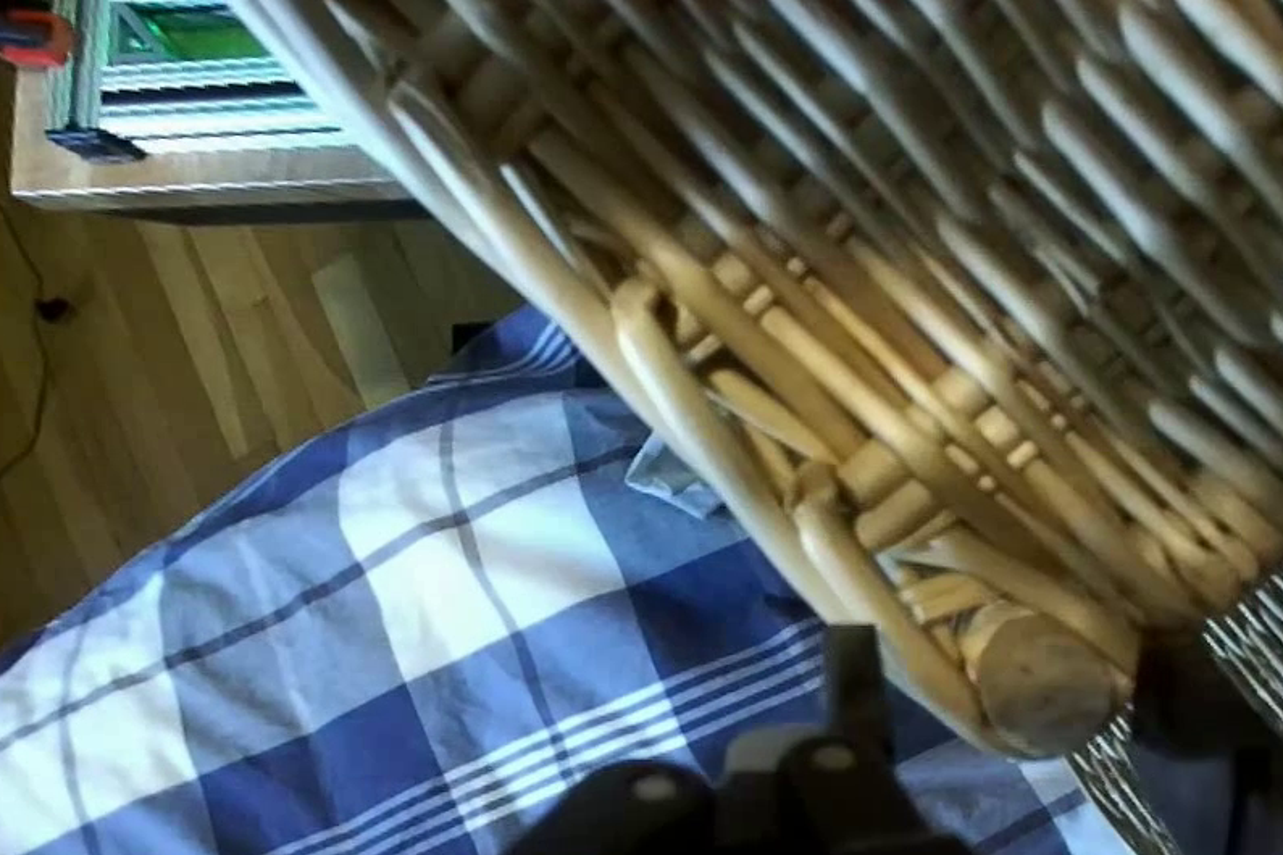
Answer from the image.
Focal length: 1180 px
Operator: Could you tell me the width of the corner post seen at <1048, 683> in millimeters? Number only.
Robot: 23
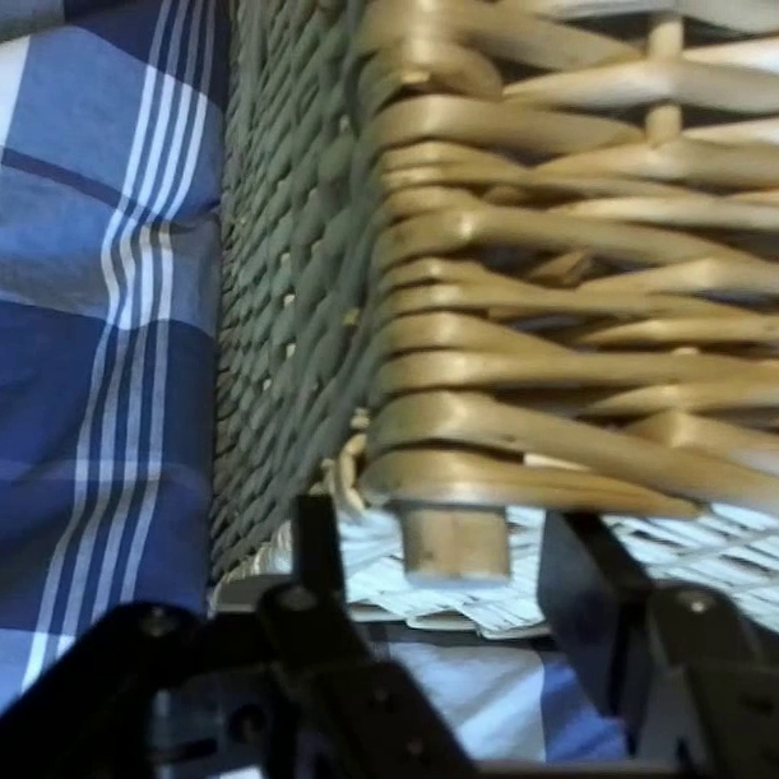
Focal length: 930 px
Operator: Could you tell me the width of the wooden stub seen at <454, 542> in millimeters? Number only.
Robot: 12
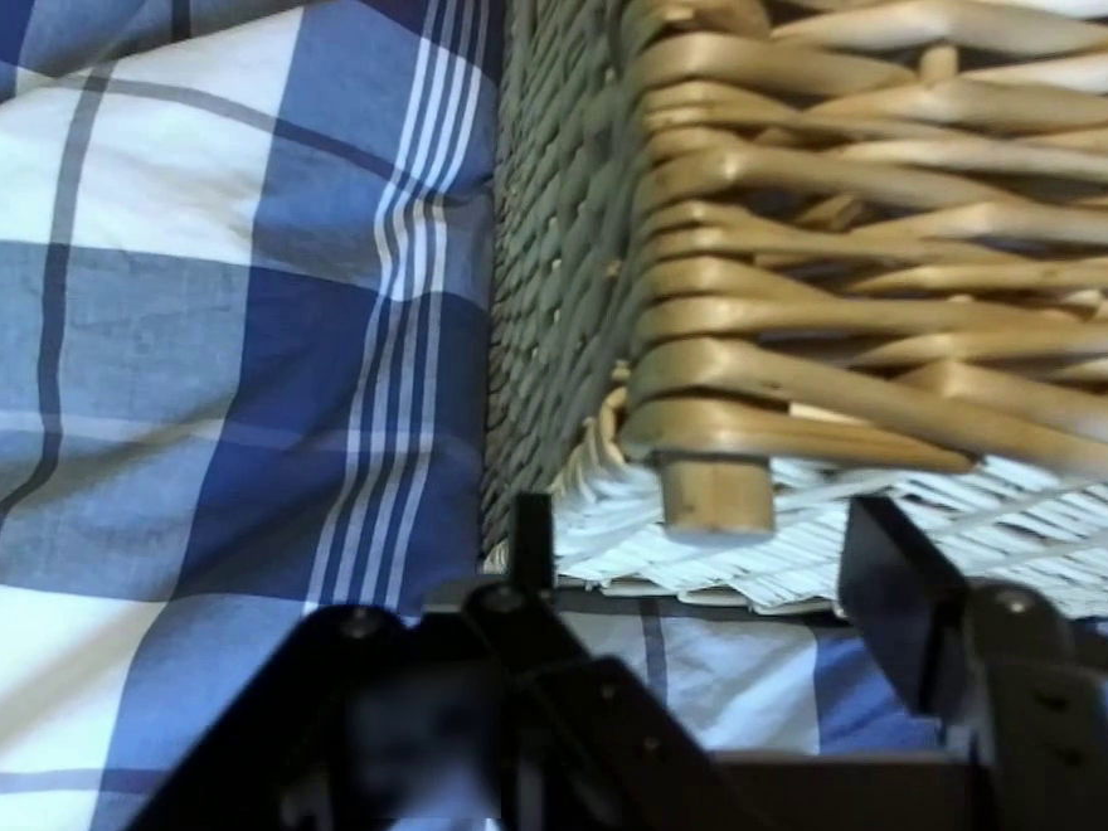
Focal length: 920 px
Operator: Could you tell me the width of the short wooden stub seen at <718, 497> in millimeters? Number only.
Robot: 17
